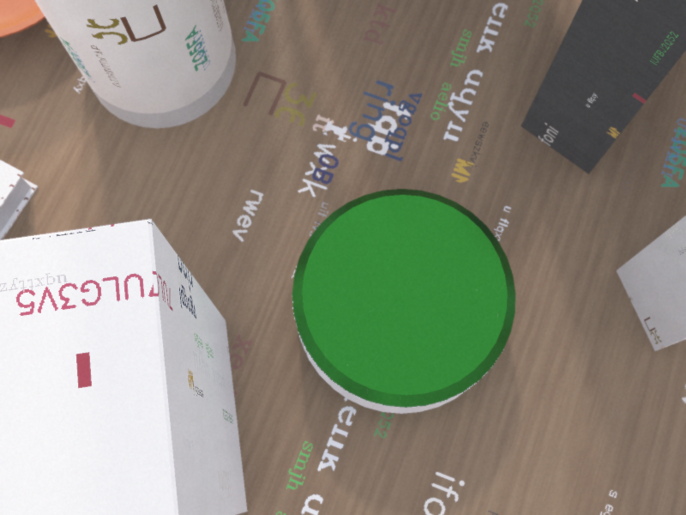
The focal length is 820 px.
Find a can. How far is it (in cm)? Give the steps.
Location: (403, 300)
Endpoints: (354, 200), (453, 399)
Size in the image = sqrt((453 - 354)^2 + (399 - 200)^2) = 222 px
Real size ≈ 8.4 cm
Depth = focal length * real size / size in the image = 820 * 8.4 / 222 = 31.0 cm
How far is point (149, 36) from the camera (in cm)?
29.5
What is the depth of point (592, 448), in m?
0.33
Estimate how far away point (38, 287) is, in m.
0.20
